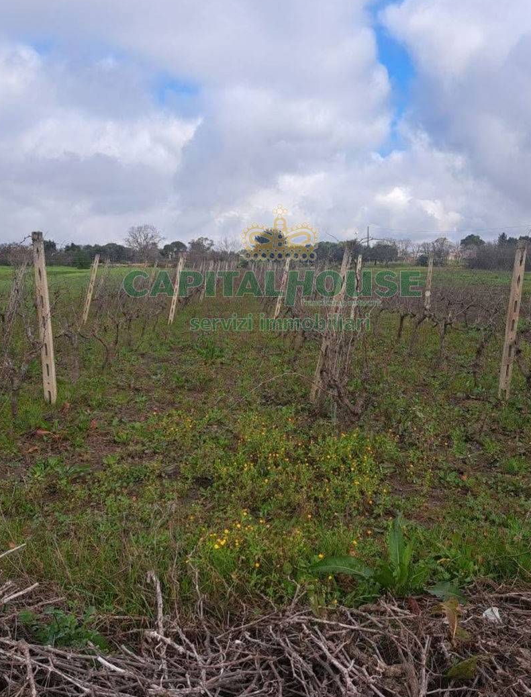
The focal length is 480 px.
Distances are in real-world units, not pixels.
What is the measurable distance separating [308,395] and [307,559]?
11.1 feet

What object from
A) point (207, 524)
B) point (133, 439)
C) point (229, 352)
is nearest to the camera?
point (207, 524)

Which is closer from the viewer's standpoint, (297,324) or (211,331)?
(297,324)

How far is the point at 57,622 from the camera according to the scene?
2.04 meters

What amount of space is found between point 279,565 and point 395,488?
5.37ft

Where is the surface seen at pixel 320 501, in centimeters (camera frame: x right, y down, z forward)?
(41, 113, 356)

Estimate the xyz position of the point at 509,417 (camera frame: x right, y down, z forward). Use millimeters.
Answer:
(2670, 760, 5183)

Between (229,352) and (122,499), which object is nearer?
(122,499)

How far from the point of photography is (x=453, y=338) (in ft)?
31.3

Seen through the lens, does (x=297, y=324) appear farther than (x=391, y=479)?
Yes

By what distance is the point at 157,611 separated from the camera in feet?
7.00

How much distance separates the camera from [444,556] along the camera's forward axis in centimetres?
260

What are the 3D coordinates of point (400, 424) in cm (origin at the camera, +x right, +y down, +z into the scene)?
(140, 78, 495)

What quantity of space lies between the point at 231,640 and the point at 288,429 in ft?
9.04

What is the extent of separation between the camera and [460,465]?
4.19 metres

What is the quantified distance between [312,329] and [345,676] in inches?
229

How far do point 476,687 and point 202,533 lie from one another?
5.18 feet

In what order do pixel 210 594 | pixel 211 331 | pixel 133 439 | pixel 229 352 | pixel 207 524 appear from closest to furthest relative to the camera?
pixel 210 594, pixel 207 524, pixel 133 439, pixel 229 352, pixel 211 331

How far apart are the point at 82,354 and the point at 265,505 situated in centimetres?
540

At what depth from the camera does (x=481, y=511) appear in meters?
3.41

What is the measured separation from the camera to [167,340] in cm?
924

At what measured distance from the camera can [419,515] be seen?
11.1 ft

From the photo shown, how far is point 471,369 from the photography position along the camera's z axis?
7.05 m
